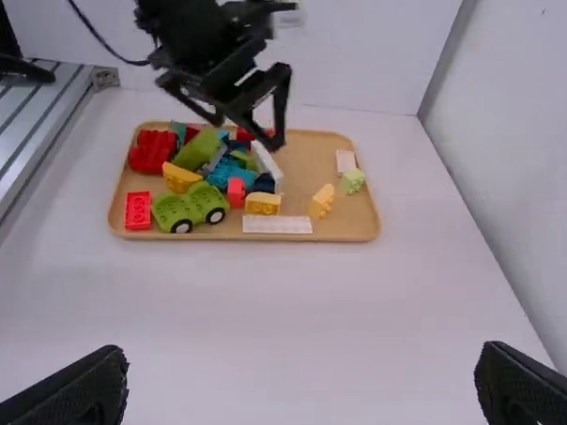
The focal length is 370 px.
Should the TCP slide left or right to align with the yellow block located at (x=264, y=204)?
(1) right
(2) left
(2)
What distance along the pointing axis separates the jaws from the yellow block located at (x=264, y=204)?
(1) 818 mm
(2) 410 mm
(2)
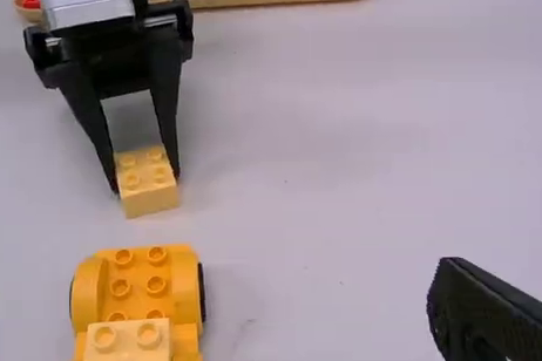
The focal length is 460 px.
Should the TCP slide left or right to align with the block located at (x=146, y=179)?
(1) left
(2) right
(1)
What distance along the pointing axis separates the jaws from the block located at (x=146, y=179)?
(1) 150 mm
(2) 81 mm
(1)
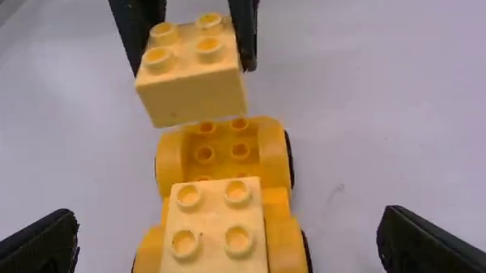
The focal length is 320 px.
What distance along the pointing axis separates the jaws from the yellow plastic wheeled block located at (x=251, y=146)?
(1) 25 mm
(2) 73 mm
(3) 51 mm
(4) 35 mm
(3)
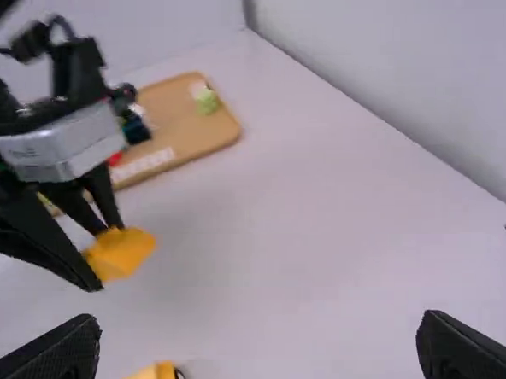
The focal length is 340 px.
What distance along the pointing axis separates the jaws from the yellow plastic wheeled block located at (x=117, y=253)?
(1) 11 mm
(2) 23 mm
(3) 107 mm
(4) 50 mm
(3)
